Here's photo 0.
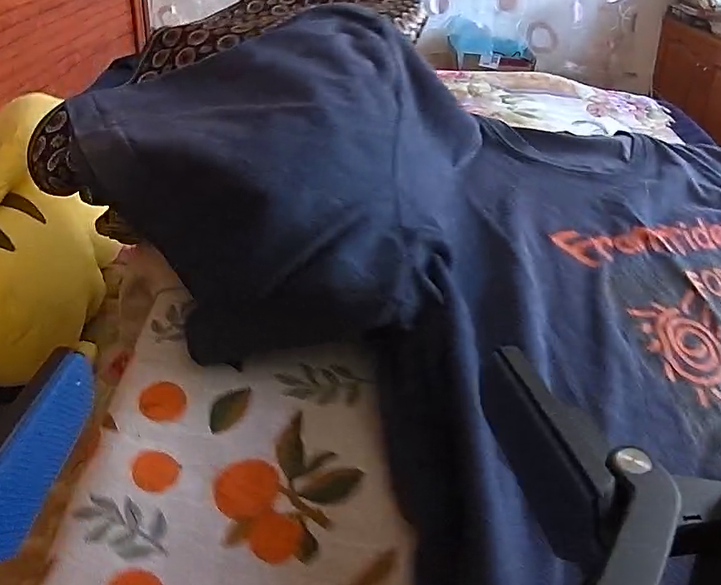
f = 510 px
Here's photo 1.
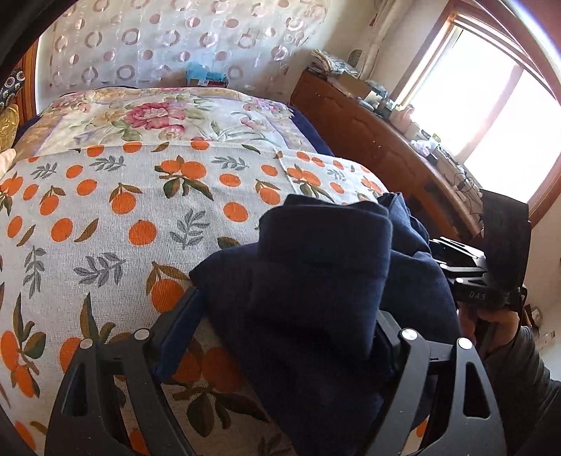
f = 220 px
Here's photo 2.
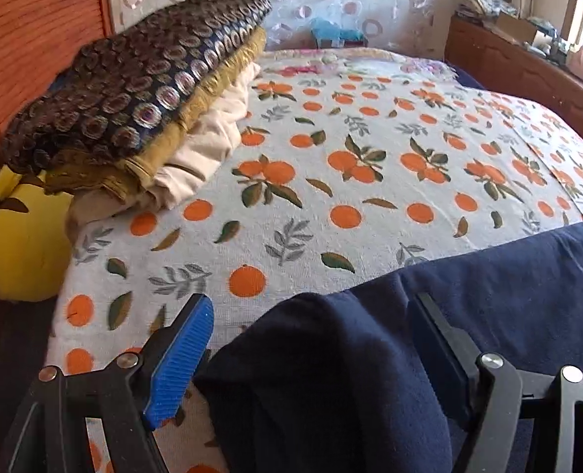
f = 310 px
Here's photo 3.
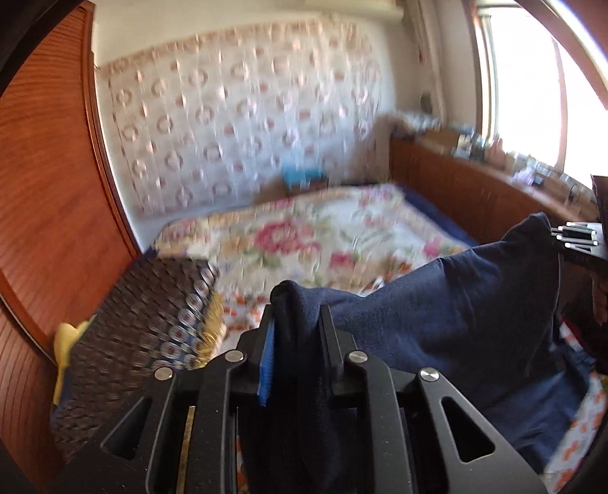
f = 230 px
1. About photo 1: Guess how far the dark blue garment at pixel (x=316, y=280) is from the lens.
8 cm
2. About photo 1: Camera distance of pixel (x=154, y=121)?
64 cm
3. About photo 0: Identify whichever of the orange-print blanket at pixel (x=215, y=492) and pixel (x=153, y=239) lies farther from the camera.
pixel (x=153, y=239)
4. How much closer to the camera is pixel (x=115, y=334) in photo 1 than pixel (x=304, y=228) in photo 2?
12 cm
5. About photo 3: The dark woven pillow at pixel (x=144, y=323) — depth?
18 cm
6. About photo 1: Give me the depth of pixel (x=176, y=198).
15 cm
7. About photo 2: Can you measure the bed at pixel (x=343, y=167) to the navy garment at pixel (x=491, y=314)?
16 cm
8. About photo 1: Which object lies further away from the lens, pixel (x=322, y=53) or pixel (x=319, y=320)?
pixel (x=322, y=53)
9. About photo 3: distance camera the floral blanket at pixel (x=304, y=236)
99 cm
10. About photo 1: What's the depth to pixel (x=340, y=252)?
8 cm
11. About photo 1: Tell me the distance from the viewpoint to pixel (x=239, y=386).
10 cm
